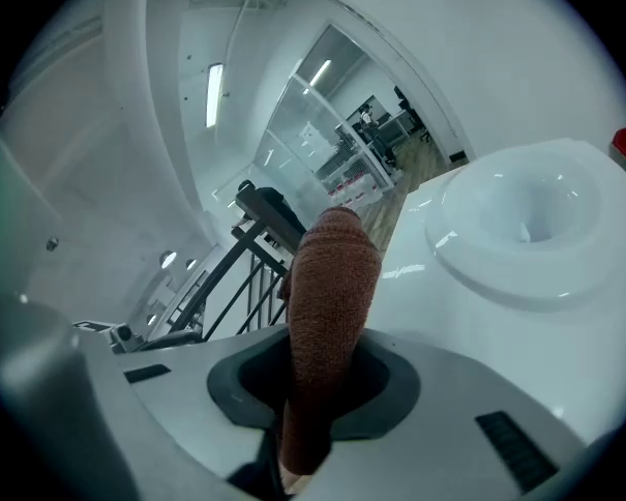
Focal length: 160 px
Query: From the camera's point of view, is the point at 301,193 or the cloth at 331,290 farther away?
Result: The point at 301,193
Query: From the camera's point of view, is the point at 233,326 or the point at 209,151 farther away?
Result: The point at 209,151
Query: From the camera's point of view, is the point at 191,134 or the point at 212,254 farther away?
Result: The point at 212,254
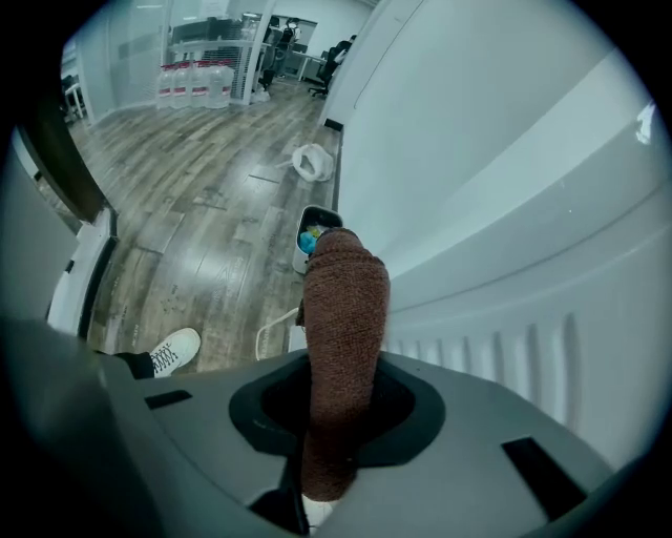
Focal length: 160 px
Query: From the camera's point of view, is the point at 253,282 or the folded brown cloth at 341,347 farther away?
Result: The point at 253,282
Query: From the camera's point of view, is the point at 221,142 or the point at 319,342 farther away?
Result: The point at 221,142
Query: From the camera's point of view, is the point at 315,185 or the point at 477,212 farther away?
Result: The point at 315,185
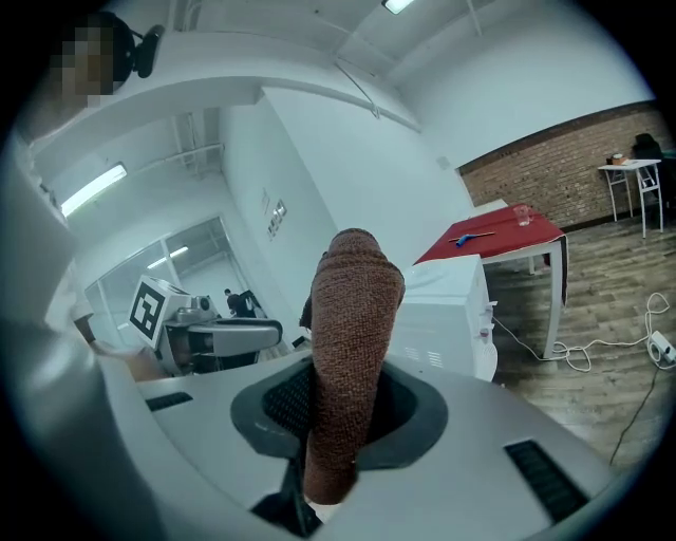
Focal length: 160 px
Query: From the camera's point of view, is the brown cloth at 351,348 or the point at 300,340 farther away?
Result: The point at 300,340
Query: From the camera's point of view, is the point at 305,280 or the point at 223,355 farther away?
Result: The point at 305,280
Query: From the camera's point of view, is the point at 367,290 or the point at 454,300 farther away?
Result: The point at 454,300
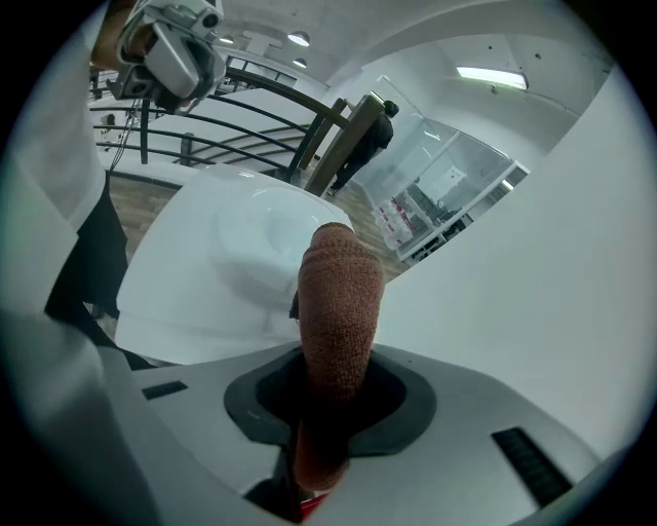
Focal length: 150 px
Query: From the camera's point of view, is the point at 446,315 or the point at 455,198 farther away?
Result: The point at 455,198
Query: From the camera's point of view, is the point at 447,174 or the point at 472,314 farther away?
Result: The point at 447,174
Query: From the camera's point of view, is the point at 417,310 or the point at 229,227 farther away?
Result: The point at 417,310
